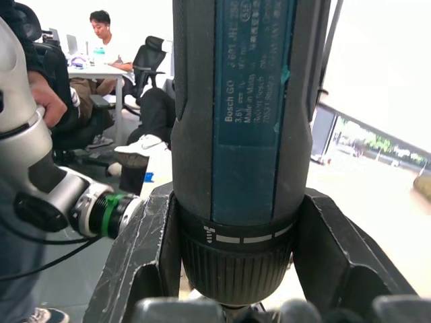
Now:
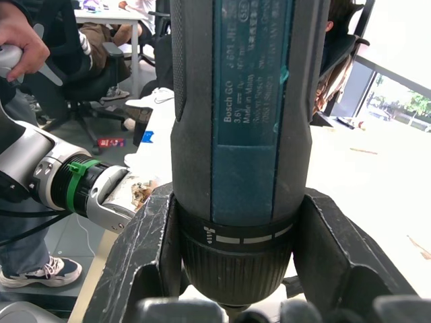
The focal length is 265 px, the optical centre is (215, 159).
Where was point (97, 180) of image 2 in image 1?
[127, 209]
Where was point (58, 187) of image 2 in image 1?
[95, 216]
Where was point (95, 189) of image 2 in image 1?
[126, 216]
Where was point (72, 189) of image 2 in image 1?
[107, 217]
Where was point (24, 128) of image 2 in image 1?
[65, 172]
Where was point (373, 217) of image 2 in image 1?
hidden
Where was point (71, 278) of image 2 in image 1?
out of view
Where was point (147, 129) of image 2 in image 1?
[148, 171]
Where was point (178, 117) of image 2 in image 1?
on the gripper
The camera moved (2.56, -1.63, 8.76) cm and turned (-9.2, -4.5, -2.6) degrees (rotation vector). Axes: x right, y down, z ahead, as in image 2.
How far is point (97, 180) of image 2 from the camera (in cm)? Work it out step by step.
Same point in image 1: (127, 209)
Lens distortion: small
Without the rotation = (127, 209) rotated by (9.2, 4.5, 2.6) degrees = (150, 162)
Parallax in x = 150 - 97 = 53 px
Pixels from centre = 150 - 215 = -65 px
Depth = (focal length * move right - pixels from centre * move ahead) / parallax = (265 * 2.56 - (-65) * 8.76) / 53 = (678.4 - (-569.4)) / 53 = 1247.8 / 53 = 23.5 cm
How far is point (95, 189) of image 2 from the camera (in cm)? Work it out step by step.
Same point in image 1: (126, 216)
Lens distortion: small
Without the rotation = (126, 216) rotated by (9.2, 4.5, 2.6) degrees = (149, 168)
Parallax in x = 149 - 95 = 54 px
Pixels from centre = 149 - 215 = -66 px
Depth = (focal length * move right - pixels from centre * move ahead) / parallax = (265 * 2.56 - (-66) * 8.76) / 54 = (678.4 - (-578.16)) / 54 = 1256.56 / 54 = 23.3 cm
